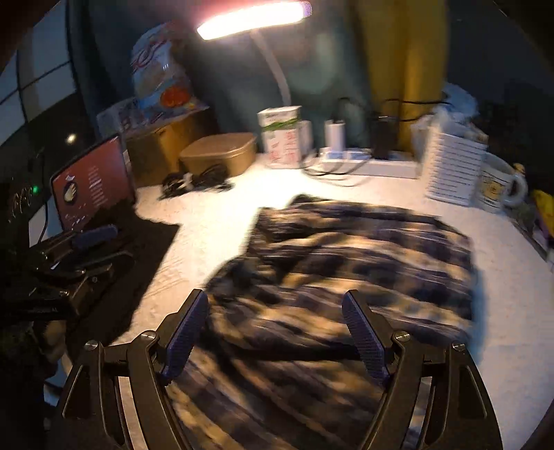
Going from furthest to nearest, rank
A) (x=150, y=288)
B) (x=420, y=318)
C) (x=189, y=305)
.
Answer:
1. (x=150, y=288)
2. (x=420, y=318)
3. (x=189, y=305)

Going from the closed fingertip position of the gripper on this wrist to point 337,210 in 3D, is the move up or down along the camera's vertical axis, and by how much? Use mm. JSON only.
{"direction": "up", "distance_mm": 63}

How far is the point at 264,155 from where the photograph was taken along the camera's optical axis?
0.467 meters

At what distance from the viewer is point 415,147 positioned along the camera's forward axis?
11.90 inches

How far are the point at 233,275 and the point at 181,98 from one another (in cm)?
43.4

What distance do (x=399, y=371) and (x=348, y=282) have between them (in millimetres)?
112

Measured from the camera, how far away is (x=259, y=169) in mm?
420

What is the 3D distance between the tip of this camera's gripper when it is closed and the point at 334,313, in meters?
0.053

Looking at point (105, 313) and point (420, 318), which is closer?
point (420, 318)

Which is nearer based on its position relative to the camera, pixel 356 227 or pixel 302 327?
pixel 302 327

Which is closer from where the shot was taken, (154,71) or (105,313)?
(105,313)

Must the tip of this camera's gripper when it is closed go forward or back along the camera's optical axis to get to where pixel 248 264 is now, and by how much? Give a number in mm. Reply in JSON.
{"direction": "forward", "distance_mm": 83}

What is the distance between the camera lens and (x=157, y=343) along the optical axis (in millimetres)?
67

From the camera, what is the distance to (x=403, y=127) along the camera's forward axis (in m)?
0.298

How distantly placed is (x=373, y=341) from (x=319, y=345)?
70mm

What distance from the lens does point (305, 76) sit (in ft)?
0.969

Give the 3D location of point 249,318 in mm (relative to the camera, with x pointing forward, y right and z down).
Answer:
(161, -21, 65)

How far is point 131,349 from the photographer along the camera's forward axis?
2.37 inches

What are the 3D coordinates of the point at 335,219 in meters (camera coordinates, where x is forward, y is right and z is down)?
(0.205, 0.059, -0.017)

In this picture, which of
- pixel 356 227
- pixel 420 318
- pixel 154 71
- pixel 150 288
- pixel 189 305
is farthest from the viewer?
pixel 154 71

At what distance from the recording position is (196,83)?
390 millimetres

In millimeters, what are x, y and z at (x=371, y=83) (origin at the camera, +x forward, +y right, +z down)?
(274, 167, -267)

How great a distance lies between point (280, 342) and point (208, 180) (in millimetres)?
342

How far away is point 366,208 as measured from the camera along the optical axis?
20.9cm

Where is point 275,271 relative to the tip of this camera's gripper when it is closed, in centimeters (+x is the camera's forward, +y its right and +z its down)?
(6.7, -0.1, -0.4)

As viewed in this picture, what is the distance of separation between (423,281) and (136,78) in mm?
694

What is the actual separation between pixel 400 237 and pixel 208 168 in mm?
360
